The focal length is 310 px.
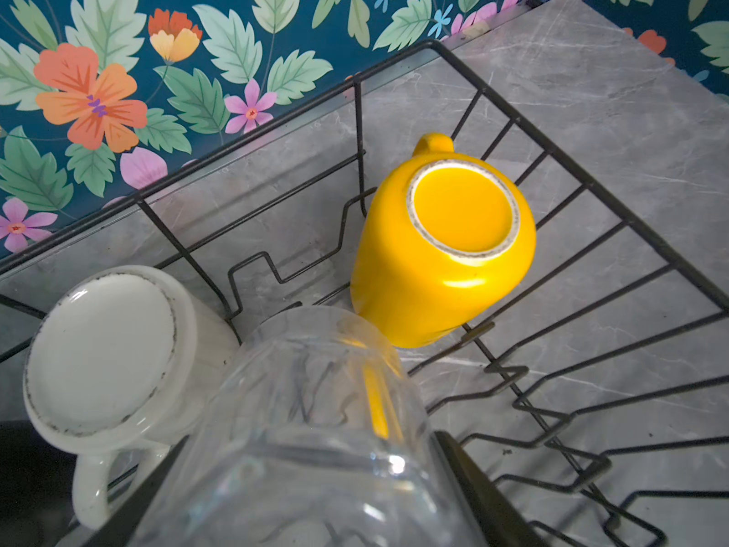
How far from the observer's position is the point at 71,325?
4.89 inches

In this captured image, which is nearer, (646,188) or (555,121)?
(646,188)

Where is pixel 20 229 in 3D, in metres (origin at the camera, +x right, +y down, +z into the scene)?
(-0.324, -0.040, 0.241)

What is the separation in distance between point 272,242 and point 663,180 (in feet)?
1.224

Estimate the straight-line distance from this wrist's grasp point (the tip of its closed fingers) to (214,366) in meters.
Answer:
0.089

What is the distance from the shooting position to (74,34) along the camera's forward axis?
0.601ft

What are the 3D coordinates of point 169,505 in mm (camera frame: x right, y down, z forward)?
(-41, 46, 59)

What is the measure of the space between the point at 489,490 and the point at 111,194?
368mm

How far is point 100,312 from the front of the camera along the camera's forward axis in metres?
0.128

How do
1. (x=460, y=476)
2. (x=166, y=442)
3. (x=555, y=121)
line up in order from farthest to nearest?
(x=555, y=121) > (x=166, y=442) > (x=460, y=476)

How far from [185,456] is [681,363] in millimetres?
347

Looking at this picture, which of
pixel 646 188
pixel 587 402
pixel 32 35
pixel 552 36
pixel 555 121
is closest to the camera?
pixel 32 35

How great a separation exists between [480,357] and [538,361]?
0.044 metres

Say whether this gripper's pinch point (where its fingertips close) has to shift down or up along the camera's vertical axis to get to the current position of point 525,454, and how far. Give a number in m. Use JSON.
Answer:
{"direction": "down", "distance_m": 0.067}

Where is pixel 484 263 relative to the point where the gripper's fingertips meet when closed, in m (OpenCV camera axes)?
(0.065, -0.056, 0.048)

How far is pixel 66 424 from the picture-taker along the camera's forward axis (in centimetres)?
11.0

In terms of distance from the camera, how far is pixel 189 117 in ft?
0.897

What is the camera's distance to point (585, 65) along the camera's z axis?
38.8 cm

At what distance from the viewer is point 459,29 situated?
0.417m

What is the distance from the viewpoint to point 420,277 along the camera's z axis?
13.9cm

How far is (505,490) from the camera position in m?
0.077

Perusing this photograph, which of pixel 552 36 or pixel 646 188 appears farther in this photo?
pixel 552 36

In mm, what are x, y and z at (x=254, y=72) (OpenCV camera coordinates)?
(-108, -182, 284)

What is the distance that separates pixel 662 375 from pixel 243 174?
1.246ft

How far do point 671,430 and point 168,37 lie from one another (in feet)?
1.514

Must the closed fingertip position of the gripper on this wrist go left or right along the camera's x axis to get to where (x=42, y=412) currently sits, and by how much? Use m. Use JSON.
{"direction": "left", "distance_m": 0.122}
